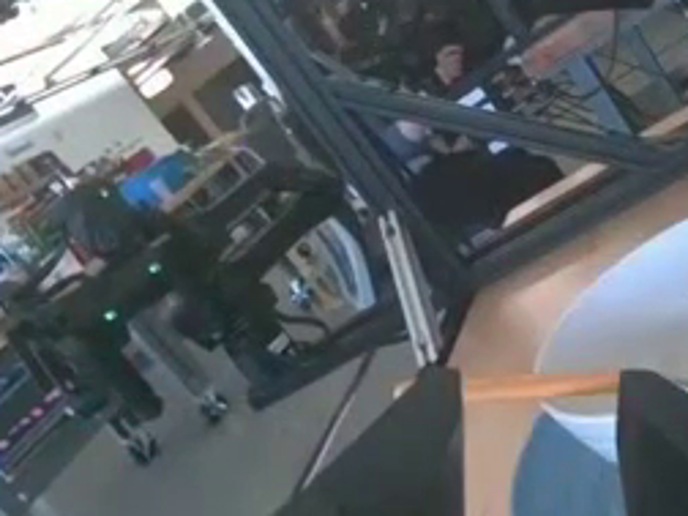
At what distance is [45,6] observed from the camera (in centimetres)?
464.7

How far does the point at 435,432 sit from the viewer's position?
83 mm

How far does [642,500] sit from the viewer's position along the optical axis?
0.09 metres

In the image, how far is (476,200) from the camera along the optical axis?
34.18 inches

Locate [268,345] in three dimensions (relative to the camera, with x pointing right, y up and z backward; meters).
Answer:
(-0.078, -0.095, -0.981)

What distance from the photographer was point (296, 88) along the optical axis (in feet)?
2.60

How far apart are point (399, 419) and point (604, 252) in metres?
0.64

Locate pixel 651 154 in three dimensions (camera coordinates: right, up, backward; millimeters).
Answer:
(263, 89, -731)

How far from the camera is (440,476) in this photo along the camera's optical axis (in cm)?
7.5

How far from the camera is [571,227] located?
0.77 metres

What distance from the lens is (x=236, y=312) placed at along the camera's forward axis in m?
0.97

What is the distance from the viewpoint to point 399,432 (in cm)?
8.3

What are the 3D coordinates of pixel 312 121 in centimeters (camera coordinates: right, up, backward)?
(-2.5, 12.0, -79.6)
